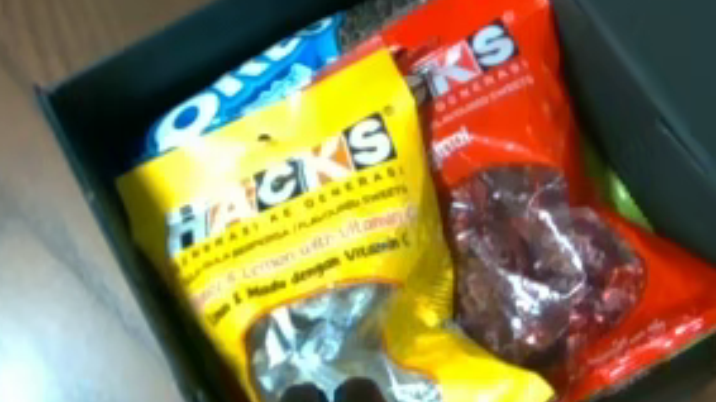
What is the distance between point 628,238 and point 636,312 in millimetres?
24

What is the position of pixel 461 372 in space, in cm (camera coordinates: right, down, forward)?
(3.4, 5.6, 27.5)

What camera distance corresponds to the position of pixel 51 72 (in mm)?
366

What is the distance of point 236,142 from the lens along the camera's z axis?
294 mm

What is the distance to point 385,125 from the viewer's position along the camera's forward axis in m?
0.285

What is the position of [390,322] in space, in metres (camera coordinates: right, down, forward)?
(0.011, 0.040, 0.276)

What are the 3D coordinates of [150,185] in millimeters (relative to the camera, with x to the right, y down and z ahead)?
(-77, -6, 303)

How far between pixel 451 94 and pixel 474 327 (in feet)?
0.272

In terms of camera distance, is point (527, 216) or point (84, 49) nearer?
point (527, 216)

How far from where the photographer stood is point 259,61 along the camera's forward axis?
1.049 feet

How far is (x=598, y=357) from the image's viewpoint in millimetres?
283

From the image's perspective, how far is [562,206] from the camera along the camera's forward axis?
11.10 inches

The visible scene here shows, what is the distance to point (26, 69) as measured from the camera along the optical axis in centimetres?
36.7

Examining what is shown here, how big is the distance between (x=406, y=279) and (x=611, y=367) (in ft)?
0.249

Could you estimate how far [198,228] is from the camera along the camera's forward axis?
28.9cm

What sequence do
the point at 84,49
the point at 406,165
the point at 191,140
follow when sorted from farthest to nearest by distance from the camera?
the point at 84,49
the point at 191,140
the point at 406,165

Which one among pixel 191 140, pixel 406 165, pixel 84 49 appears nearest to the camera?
pixel 406 165

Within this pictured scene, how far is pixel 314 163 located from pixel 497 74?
72 millimetres

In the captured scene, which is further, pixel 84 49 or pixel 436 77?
pixel 84 49

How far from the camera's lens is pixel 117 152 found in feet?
1.075

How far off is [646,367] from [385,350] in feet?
0.291

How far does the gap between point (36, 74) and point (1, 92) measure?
1.8 centimetres
